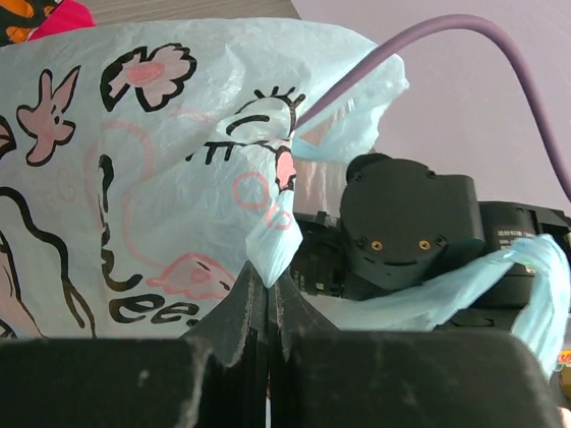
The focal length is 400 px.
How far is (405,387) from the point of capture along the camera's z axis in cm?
3.1

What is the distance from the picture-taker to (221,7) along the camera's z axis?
60.6 cm

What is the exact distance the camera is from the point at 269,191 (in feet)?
0.470

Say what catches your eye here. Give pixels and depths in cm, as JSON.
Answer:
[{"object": "thin pale-blue plastic bag", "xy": [101, 177], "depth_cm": 17.7}]

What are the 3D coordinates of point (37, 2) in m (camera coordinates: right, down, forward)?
(-0.187, -0.160, 0.295)

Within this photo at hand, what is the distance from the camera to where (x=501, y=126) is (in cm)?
71.3

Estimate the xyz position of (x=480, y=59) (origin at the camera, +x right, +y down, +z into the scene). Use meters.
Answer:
(0.329, -0.261, 0.680)

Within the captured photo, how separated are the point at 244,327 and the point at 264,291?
0.028 metres

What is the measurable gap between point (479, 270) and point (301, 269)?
0.102 meters

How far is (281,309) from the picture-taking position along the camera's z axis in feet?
0.310

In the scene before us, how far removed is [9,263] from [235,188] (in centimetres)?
16.3

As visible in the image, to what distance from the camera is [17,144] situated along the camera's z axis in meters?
0.204

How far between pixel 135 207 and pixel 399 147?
732mm

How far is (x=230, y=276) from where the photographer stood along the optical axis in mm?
160

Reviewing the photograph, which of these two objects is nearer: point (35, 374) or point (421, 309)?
point (35, 374)

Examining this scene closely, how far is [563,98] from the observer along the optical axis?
0.647m

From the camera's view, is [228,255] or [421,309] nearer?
[228,255]

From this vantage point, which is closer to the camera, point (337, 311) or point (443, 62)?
point (337, 311)
